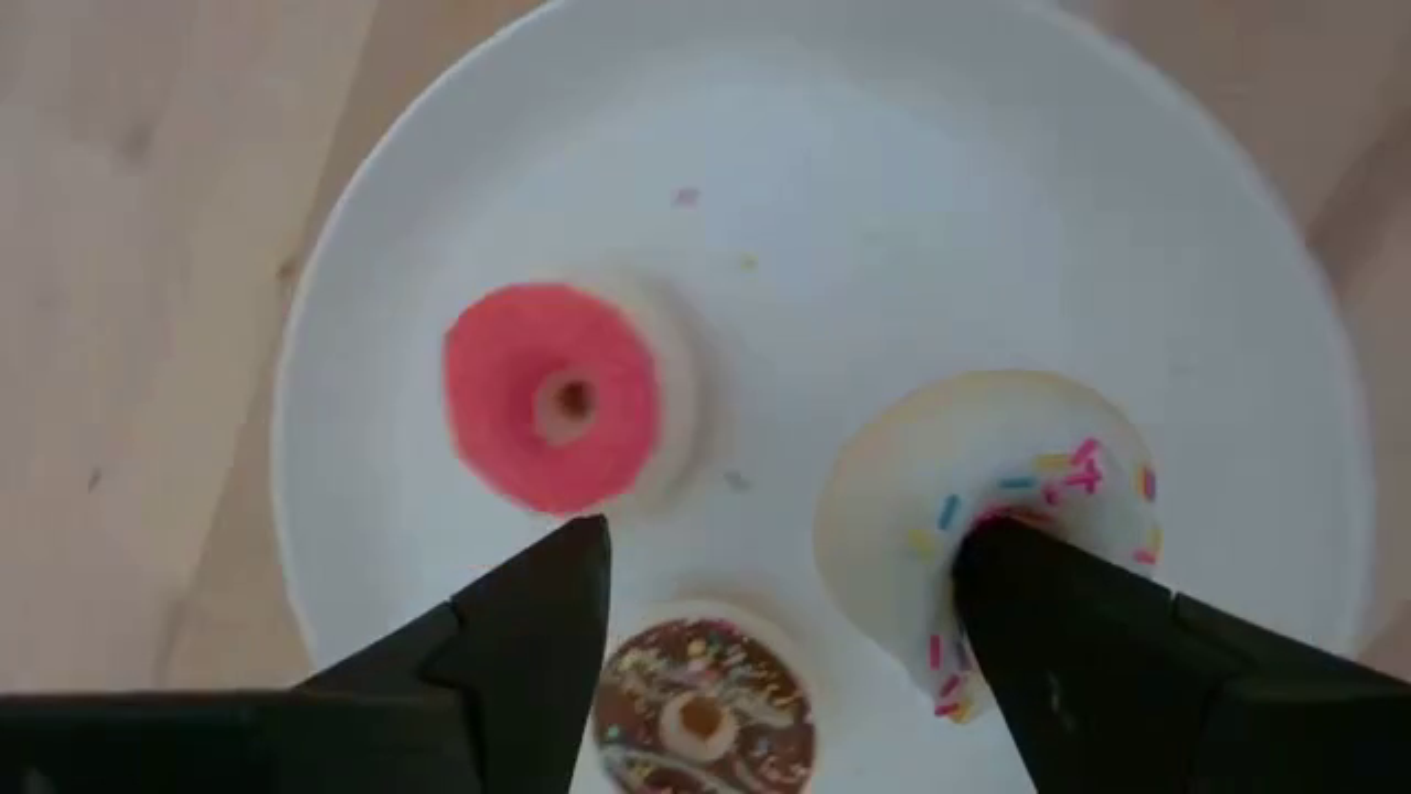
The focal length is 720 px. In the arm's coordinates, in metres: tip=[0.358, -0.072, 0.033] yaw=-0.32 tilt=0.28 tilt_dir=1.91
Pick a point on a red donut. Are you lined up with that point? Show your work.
Red donut: pixel (556, 402)
Going straight down, the gripper lands at: (794, 471)
Offset right in the picture ~ -0.044 m
Offset up in the picture ~ 0.016 m
Picture right, in the arm's axes = (cos(yaw), sin(yaw)) = (cos(-0.32), sin(-0.32)) = (0.949, -0.315)
Picture up, in the arm's axes = (-sin(yaw), cos(yaw)) = (0.315, 0.949)
Move = offset right * picture right + offset up * picture up = -0.044 * (0.949, -0.315) + 0.016 * (0.315, 0.949) = (-0.037, 0.029) m
New position = tip + move = (0.358, -0.072) + (-0.037, 0.029) = (0.321, -0.043) m
Distance to move = sqrt((-0.037)**2 + 0.029**2) = 0.047 m
Lined up (within 0.02 m)? 0.047 >= 0.02, so no
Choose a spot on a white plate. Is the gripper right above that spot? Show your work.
White plate: pixel (1235, 331)
Going straight down, the gripper lands at: (794, 471)
Offset right in the picture ~ 0.075 m
Offset up in the picture ~ 0.030 m
Picture right, in the arm's axes = (cos(yaw), sin(yaw)) = (cos(-0.32), sin(-0.32)) = (0.949, -0.315)
Picture up, in the arm's axes = (-sin(yaw), cos(yaw)) = (0.315, 0.949)
Move = offset right * picture right + offset up * picture up = 0.075 * (0.949, -0.315) + 0.030 * (0.315, 0.949) = (0.081, 0.005) m
New position = tip + move = (0.358, -0.072) + (0.081, 0.005) = (0.439, -0.067) m
Distance to move = sqrt(0.081**2 + 0.005**2) = 0.081 m
Lined up (within 0.02 m)? 0.081 >= 0.02, so no
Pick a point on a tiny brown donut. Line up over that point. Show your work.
Tiny brown donut: pixel (702, 702)
Going straight down, the gripper lands at: (794, 471)
Offset right in the picture ~ -0.017 m
Offset up in the picture ~ -0.047 m
Picture right, in the arm's axes = (cos(yaw), sin(yaw)) = (cos(-0.32), sin(-0.32)) = (0.949, -0.315)
Picture up, in the arm's axes = (-sin(yaw), cos(yaw)) = (0.315, 0.949)
Move = offset right * picture right + offset up * picture up = -0.017 * (0.949, -0.315) + (-0.047) * (0.315, 0.949) = (-0.031, -0.039) m
New position = tip + move = (0.358, -0.072) + (-0.031, -0.039) = (0.327, -0.111) m
Distance to move = sqrt((-0.031)**2 + (-0.039)**2) = 0.050 m
Already lined up (within 0.02 m)? 0.050 >= 0.02, so no
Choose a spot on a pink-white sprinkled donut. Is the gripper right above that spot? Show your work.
Pink-white sprinkled donut: pixel (894, 497)
Going straight down, the gripper lands at: (794, 471)
Offset right in the picture ~ 0.018 m
Offset up in the picture ~ 0.003 m
Picture right, in the arm's axes = (cos(yaw), sin(yaw)) = (cos(-0.32), sin(-0.32)) = (0.949, -0.315)
Picture up, in the arm's axes = (-sin(yaw), cos(yaw)) = (0.315, 0.949)
Move = offset right * picture right + offset up * picture up = 0.018 * (0.949, -0.315) + 0.003 * (0.315, 0.949) = (0.018, -0.003) m
New position = tip + move = (0.358, -0.072) + (0.018, -0.003) = (0.376, -0.075) m
Distance to move = sqrt(0.018**2 + (-0.003)**2) = 0.018 m
Lined up (within 0.02 m)? 0.018 < 0.02, so yes
